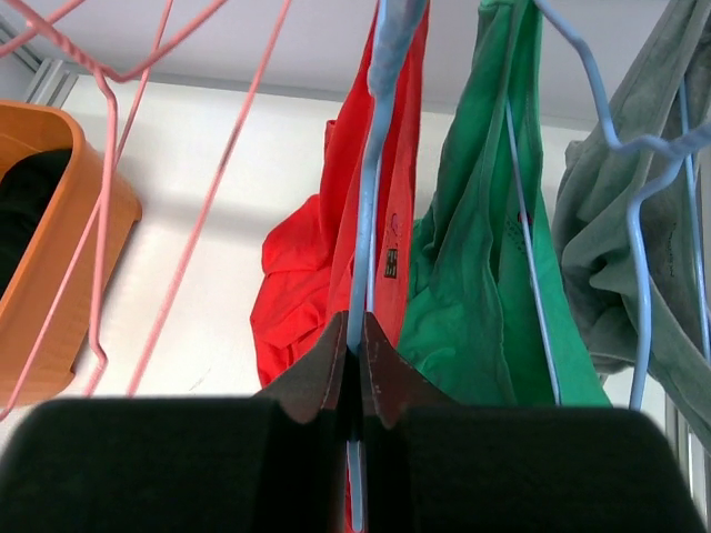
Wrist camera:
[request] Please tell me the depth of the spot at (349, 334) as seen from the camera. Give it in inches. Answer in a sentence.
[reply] From where the picture was taken, the spot at (349, 334) is about 4.9 inches away.
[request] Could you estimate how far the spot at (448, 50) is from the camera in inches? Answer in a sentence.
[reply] Looking through the camera, the spot at (448, 50) is about 22.7 inches away.
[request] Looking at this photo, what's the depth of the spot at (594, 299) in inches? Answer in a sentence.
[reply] Along the camera's viewing axis, the spot at (594, 299) is 19.9 inches out.
